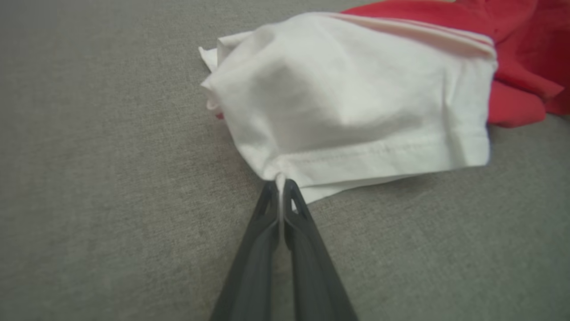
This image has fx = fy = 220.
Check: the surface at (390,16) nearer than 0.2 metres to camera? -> Yep
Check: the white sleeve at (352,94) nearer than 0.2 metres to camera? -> Yep
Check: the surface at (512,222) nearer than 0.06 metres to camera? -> Nope
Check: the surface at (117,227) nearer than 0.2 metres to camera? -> Yep
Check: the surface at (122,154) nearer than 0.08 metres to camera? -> Nope
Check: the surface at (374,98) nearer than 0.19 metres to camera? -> Yep
